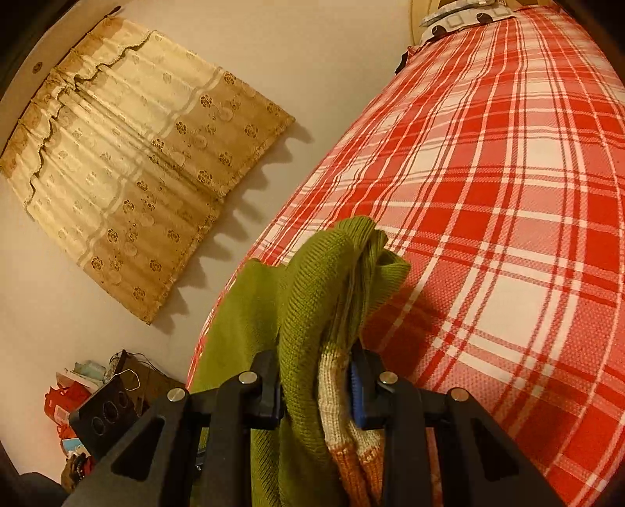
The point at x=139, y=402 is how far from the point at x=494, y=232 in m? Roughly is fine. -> 1.78
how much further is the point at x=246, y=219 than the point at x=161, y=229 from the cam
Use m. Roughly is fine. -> 0.25
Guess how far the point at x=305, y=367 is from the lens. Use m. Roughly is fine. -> 0.08
